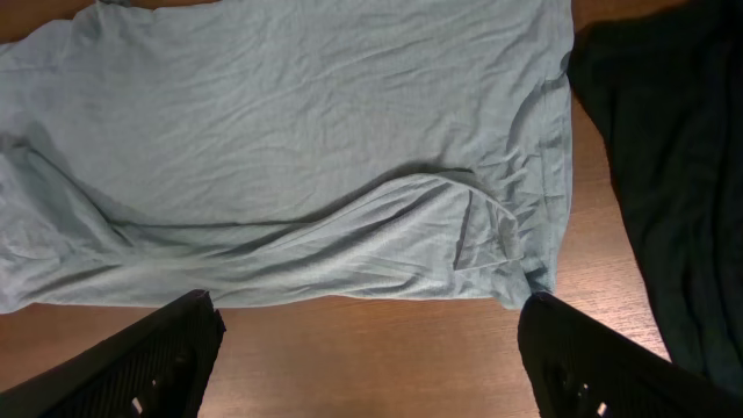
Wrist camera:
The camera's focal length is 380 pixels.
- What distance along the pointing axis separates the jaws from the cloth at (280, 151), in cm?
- approx. 31.4 cm
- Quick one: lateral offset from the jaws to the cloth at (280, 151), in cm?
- 9.5 cm left
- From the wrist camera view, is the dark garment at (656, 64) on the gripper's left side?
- no
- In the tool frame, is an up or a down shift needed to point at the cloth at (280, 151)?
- down
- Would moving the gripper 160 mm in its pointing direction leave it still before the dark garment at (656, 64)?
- yes
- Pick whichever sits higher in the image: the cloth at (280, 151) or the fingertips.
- the cloth at (280, 151)
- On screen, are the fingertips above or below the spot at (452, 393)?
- above
